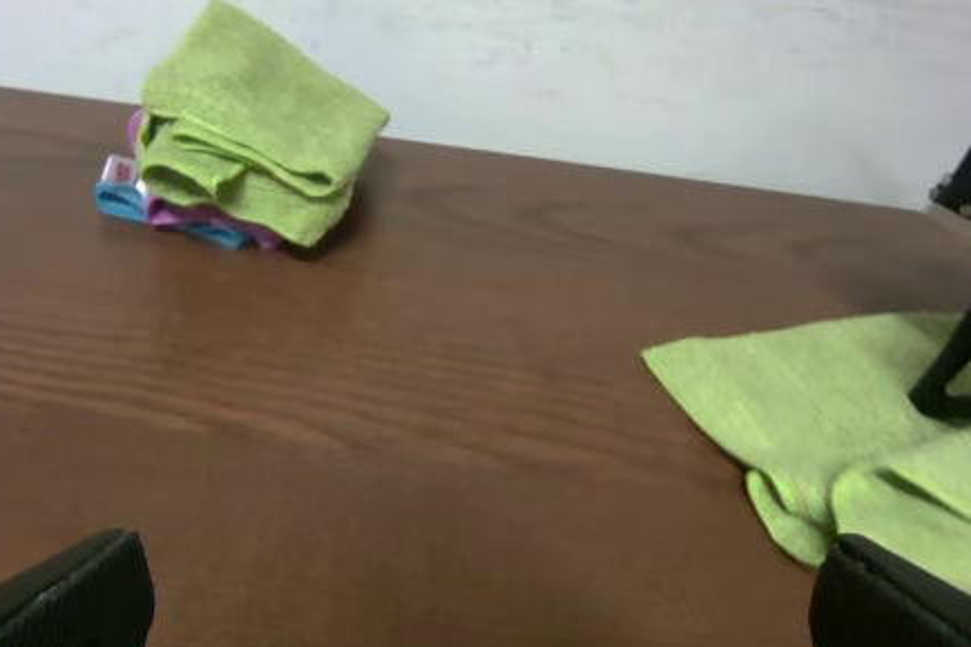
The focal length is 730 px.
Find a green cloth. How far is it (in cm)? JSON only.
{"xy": [260, 132], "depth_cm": 40.6}
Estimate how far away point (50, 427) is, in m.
0.310
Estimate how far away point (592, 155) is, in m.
0.630
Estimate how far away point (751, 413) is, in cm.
37.7
